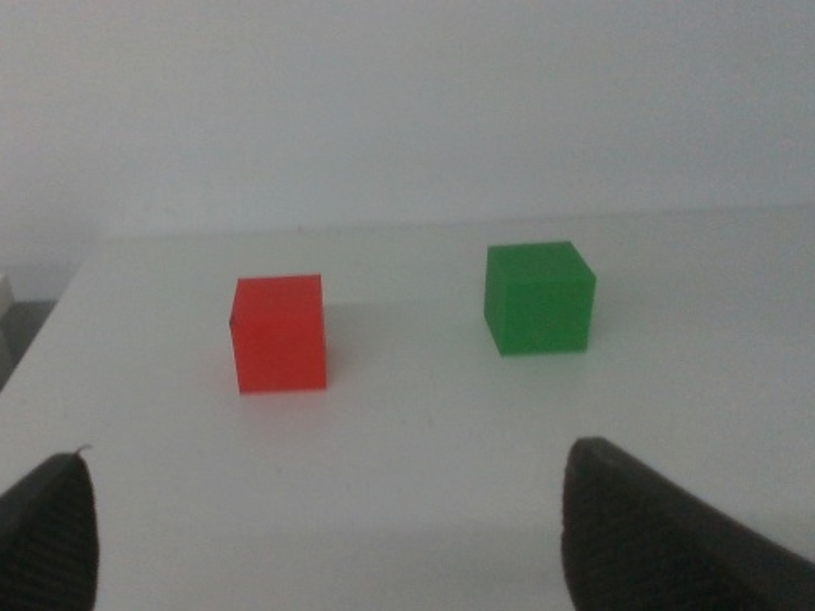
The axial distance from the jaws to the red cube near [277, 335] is 11.4 inches.
